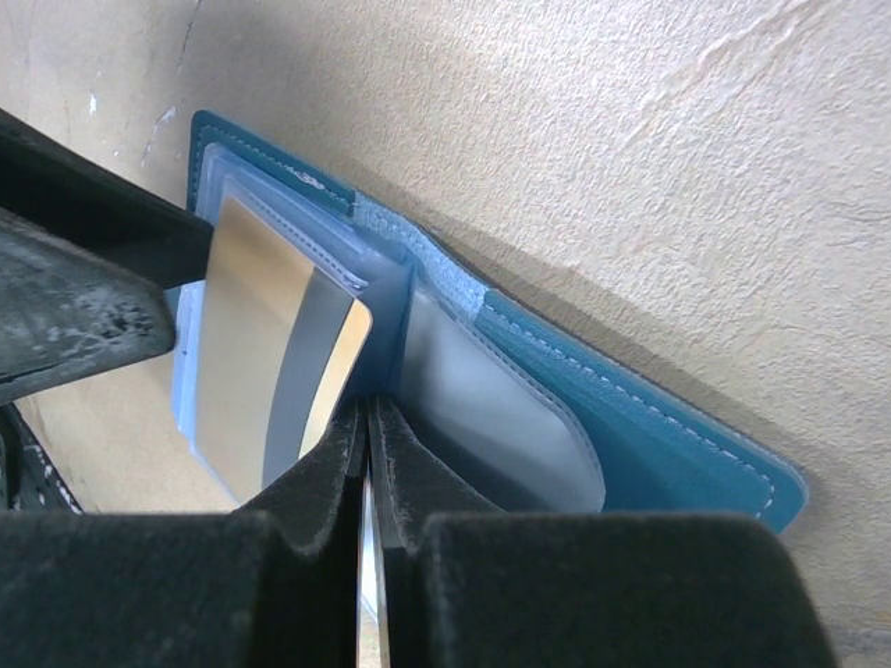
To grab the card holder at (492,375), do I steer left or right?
Right
